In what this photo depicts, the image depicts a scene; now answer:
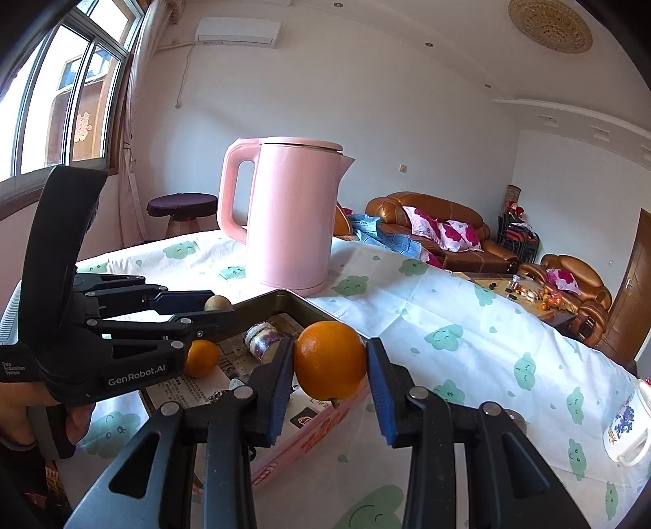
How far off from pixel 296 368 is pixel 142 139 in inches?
103.60

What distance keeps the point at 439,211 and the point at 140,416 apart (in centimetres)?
313.9

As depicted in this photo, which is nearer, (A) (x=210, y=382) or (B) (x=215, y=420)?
(B) (x=215, y=420)

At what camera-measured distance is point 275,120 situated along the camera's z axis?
199.3 cm

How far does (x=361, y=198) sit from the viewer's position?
8.765 feet

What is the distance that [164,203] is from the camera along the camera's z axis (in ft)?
5.197

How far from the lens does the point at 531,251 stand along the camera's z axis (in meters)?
2.978

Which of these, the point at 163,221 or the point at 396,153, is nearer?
the point at 163,221

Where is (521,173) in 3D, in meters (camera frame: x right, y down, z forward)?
(3.444, -1.897, 3.155)

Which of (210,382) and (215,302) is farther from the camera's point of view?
(210,382)

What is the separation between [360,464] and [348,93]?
2.839 m

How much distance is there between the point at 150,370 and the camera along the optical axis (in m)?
0.092

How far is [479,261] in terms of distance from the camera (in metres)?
2.386

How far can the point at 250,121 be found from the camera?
1.910 meters

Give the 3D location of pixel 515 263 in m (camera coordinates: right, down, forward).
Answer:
(2.589, -0.228, 2.745)

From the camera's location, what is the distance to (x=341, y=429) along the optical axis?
18.9 cm

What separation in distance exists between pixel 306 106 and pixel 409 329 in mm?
2468
